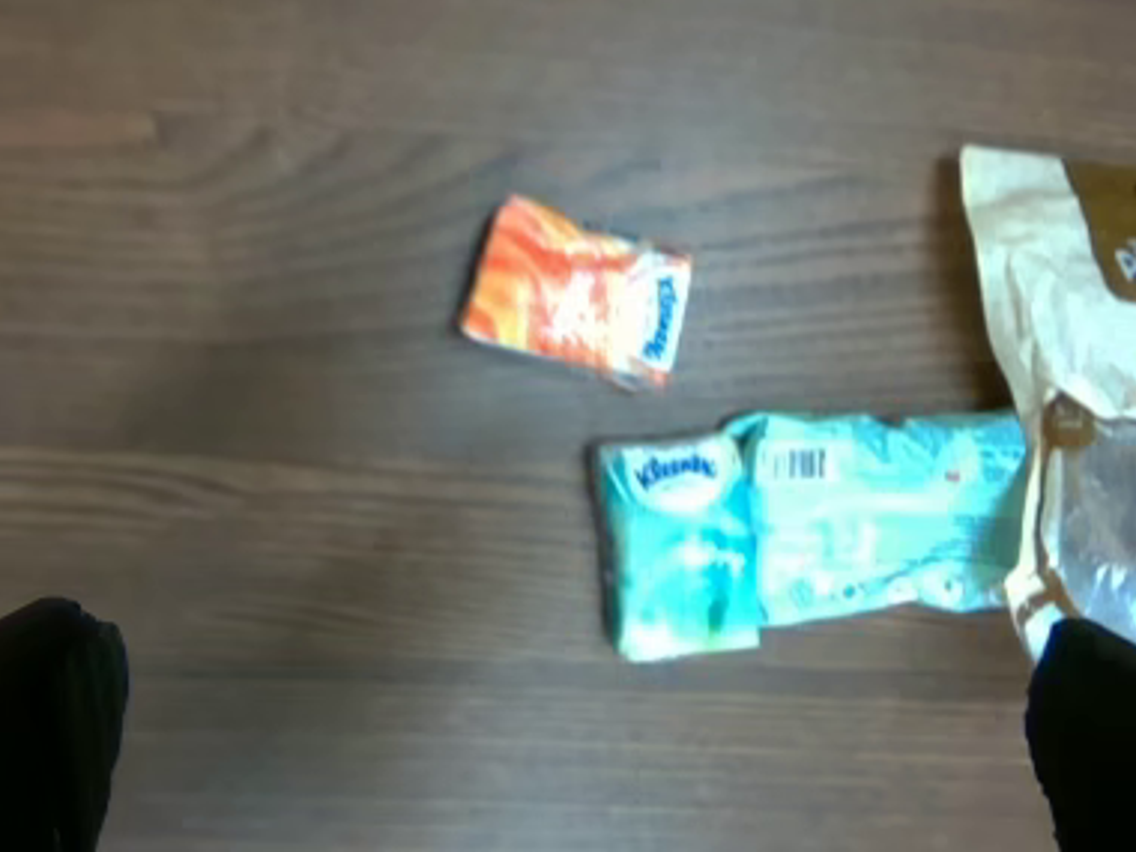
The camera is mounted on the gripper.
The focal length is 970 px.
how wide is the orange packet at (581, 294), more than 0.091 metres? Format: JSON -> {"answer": false}
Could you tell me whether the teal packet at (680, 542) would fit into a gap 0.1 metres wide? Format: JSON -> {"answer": true}
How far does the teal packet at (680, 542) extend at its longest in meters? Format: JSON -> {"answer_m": 0.073}
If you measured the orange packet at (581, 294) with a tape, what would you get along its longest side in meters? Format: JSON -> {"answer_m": 0.074}
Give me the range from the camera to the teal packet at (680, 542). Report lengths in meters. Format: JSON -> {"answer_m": 0.338}
